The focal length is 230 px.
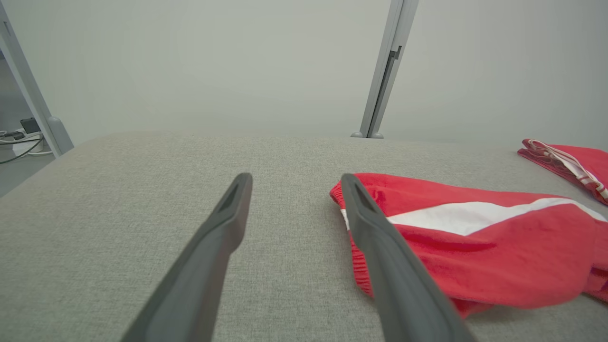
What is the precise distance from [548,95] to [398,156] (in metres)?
0.730

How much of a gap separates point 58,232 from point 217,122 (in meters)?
0.548

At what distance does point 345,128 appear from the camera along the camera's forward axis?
75.9 cm

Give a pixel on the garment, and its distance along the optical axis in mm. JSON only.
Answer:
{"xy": [475, 242], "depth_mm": 192}

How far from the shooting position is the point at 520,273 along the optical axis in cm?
17.2

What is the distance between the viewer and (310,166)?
13.85 inches

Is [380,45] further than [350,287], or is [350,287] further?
[380,45]

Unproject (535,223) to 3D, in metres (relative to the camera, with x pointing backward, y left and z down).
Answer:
(-0.200, -0.208, 0.053)

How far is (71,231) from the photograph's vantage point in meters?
0.229

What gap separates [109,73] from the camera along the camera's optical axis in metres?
0.641

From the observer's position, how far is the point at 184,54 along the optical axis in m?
0.621

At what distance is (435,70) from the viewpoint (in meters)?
0.666

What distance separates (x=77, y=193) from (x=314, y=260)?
299 millimetres

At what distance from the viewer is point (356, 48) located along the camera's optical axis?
0.625m

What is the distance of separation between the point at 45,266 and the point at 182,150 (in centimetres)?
21.6

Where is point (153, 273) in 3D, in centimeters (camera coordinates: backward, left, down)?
(-20.0, 13.1, 9.6)

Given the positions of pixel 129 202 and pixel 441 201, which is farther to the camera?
pixel 129 202

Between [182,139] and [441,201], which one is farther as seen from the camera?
[182,139]
